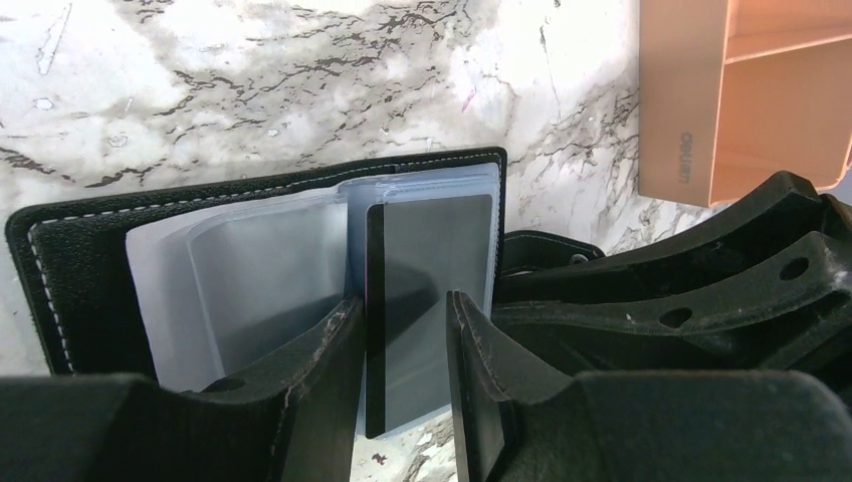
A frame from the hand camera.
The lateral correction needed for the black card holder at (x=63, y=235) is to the left.
